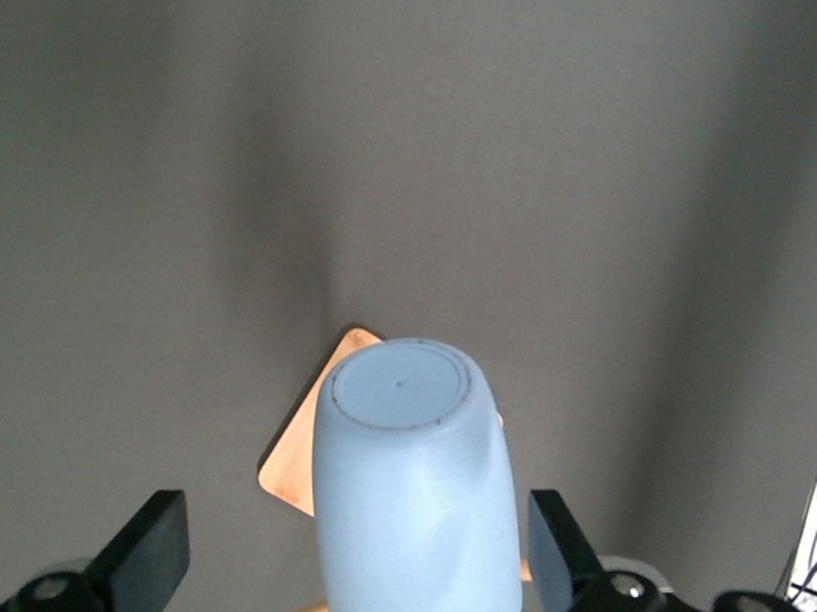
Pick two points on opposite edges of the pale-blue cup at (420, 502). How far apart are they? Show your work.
Actual span ≈ 6.4 cm
Opposite edges: (316, 510), (514, 495)
Span in the image = √((514 - 316)² + (510 - 495)²) = 199 px
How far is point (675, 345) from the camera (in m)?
0.538
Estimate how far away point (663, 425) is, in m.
0.542
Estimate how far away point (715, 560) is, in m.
0.557
